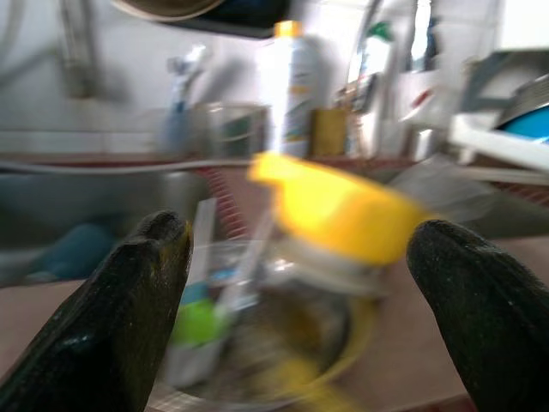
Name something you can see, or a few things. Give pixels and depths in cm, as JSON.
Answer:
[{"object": "yellow cup", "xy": [334, 211], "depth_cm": 20.7}]

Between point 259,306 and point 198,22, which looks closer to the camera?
point 259,306

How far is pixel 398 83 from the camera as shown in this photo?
26.95 inches

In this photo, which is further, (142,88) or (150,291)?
(142,88)

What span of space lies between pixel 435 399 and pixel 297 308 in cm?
8.7

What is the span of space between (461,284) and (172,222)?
71mm

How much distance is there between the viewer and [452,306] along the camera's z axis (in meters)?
0.080

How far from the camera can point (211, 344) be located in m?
0.183

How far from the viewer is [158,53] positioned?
55.1 cm

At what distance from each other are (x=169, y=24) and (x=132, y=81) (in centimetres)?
10.6

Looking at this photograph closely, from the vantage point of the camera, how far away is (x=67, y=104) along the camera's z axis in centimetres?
54.2

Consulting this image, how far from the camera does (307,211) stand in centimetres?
21.5

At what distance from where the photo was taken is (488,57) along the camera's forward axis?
2.141 ft

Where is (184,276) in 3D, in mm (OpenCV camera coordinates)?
(-26, 20, 96)

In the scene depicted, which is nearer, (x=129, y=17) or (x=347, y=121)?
(x=129, y=17)

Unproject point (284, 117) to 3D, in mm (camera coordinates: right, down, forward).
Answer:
(11, -138, 550)

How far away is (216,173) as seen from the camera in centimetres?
51.5

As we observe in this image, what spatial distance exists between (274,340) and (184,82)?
42.6cm
